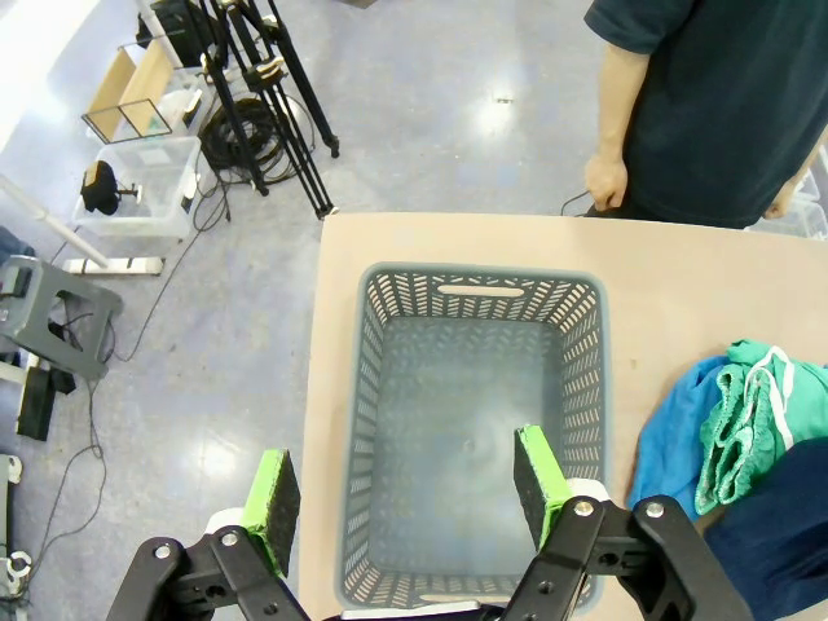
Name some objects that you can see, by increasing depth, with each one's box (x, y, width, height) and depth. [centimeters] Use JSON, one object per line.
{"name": "blue cloth", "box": [627, 356, 101, 165], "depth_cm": 43.1}
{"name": "gray plastic basket", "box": [338, 264, 271, 344], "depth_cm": 50.9}
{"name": "gray plastic stool", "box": [0, 256, 123, 124], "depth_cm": 110.0}
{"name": "clear plastic bin", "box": [746, 198, 82, 43], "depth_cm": 144.7}
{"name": "coiled black cable", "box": [199, 97, 86, 76], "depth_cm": 166.2}
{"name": "clear plastic bin", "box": [72, 137, 129, 102], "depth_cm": 166.3}
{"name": "black tripod", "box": [184, 0, 155, 219], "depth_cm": 179.2}

